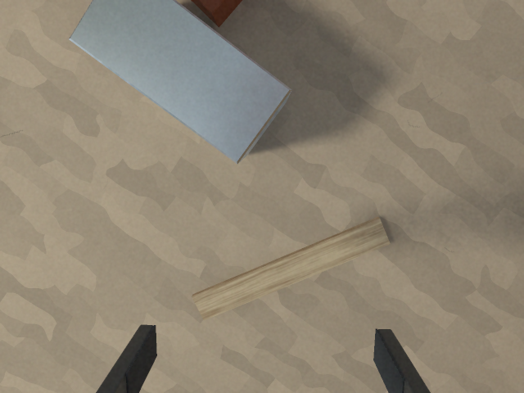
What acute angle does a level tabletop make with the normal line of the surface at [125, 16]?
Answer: About 90 degrees.
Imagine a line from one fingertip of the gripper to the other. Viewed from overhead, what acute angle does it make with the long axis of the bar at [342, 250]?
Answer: About 25 degrees.
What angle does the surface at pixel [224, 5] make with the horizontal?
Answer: About 89 degrees.
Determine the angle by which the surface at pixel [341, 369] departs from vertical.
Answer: About 90 degrees.
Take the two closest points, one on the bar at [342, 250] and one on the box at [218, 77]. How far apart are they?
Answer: About 0.064 meters.
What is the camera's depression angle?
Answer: About 80 degrees.
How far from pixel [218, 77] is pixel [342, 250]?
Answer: About 0.124 meters.
